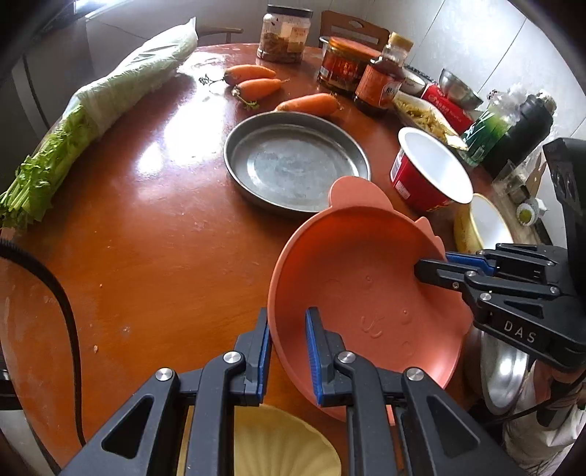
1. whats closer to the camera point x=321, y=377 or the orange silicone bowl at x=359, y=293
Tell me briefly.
It looks like point x=321, y=377 is nearer.
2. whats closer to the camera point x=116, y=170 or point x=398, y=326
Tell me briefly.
It looks like point x=398, y=326 is nearer.
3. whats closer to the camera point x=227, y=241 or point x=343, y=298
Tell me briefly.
It looks like point x=343, y=298 is nearer.
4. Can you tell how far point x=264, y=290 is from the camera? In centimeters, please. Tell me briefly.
Roughly 16.0 cm from the viewpoint.
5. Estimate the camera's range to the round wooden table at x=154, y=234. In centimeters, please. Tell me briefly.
Its depth is about 15.7 cm.
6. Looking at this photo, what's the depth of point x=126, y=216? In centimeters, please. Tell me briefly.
Its depth is about 15.7 cm.
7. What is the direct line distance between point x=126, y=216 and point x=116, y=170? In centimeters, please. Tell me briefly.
Close to 7.2 cm.
